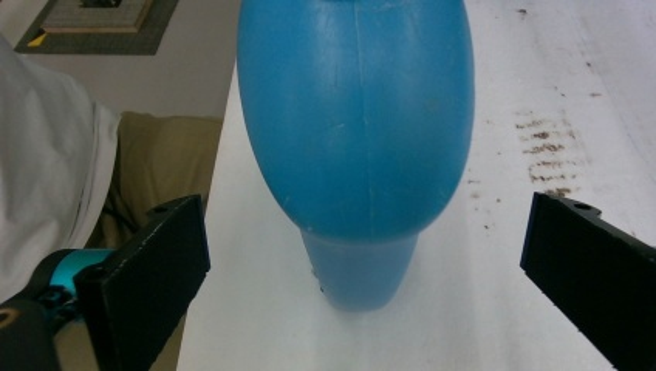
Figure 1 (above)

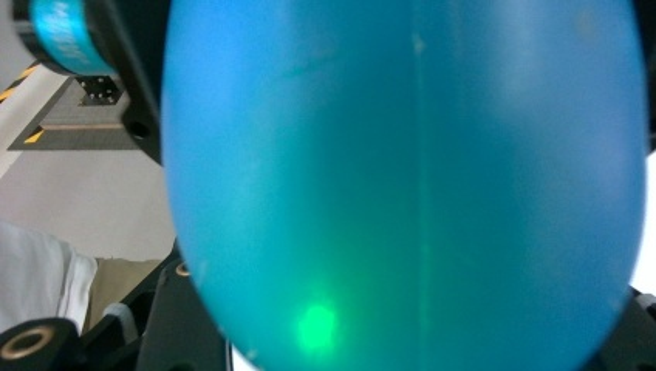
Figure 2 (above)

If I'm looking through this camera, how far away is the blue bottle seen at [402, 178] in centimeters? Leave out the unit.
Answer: 4.5
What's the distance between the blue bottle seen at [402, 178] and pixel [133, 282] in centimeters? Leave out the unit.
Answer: 44.3
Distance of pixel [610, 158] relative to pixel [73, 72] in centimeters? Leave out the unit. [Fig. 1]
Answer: 164.5
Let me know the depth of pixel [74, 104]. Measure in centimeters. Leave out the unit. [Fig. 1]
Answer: 37.2
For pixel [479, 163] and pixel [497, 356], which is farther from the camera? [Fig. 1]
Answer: pixel [479, 163]
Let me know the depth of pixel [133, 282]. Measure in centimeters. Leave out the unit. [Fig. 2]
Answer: 39.8
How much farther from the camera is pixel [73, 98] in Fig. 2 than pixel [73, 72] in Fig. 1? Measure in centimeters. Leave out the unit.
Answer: 30.2
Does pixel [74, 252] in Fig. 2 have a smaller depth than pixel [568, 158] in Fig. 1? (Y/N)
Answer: N
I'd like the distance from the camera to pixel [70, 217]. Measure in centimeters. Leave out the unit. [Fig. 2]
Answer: 117.0
